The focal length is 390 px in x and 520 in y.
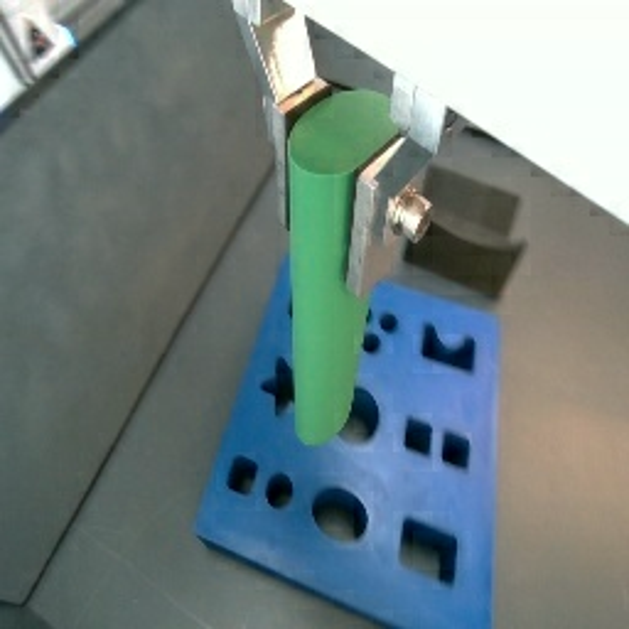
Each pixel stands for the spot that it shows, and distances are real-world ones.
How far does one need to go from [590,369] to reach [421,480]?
0.24 metres

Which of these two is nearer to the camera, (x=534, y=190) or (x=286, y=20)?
(x=286, y=20)

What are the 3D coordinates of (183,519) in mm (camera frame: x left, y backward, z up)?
(115, -355, -141)

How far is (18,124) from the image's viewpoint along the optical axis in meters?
0.35

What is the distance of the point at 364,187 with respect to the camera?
10.9 cm

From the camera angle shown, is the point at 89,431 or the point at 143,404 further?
the point at 143,404

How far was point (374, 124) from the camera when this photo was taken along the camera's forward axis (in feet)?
0.42

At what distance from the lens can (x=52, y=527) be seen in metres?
0.34

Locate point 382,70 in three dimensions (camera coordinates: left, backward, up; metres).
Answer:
(-0.119, -0.608, 0.295)

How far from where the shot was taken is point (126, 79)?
41.8cm

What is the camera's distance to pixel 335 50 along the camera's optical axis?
2.050 feet

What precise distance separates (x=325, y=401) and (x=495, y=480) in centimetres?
20.2

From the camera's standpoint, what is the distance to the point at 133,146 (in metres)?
0.42

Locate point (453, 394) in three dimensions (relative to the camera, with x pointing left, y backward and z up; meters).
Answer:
(-0.134, -0.351, -0.053)

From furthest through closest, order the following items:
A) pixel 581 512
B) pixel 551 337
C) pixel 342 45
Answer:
pixel 342 45
pixel 551 337
pixel 581 512

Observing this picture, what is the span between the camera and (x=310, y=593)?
316 mm

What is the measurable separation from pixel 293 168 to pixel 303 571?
0.25 m

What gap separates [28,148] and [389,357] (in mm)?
366

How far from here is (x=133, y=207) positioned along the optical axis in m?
0.41

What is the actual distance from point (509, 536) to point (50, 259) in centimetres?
46.3

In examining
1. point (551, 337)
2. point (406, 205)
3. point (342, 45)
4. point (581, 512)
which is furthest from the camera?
point (342, 45)

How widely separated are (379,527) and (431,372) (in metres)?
0.12

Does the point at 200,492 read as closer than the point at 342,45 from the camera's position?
Yes
